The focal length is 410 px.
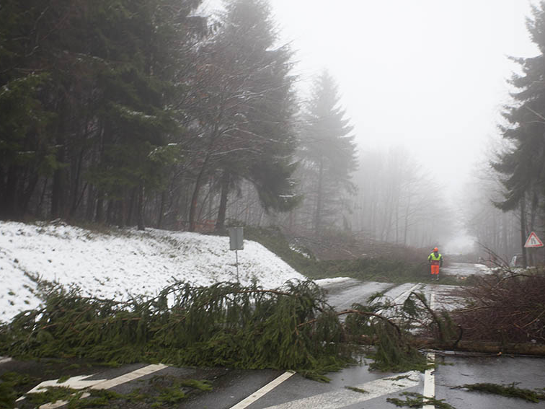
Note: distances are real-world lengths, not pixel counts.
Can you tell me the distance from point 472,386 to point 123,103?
51.6 ft

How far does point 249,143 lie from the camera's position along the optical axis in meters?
23.4

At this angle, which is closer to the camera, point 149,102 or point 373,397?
point 373,397

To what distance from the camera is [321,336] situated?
5.88 meters

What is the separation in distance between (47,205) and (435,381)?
21220mm

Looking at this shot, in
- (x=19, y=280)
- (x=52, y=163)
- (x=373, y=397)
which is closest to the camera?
(x=373, y=397)

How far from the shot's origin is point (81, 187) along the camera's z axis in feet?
65.2

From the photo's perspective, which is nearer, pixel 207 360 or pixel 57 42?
pixel 207 360

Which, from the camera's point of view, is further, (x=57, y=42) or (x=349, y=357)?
(x=57, y=42)

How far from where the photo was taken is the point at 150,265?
1427 centimetres

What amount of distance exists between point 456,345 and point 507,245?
205 feet

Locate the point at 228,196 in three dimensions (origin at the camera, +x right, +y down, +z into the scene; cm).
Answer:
(-437, -80, 4127)

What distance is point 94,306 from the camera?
6820mm

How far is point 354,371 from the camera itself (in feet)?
18.5

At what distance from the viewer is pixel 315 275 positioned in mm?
23003

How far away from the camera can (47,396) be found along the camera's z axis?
4.50 meters

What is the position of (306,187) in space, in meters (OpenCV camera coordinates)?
(3.64, -1.76, 43.26)

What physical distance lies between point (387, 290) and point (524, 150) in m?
16.4

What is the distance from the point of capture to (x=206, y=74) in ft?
65.9

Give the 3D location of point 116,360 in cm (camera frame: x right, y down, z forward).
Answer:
(-225, 225, 598)

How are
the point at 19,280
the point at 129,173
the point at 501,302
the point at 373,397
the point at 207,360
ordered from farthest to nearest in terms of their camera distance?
the point at 129,173 → the point at 19,280 → the point at 501,302 → the point at 207,360 → the point at 373,397

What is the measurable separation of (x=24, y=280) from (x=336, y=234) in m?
26.5

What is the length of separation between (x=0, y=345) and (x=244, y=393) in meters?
4.24
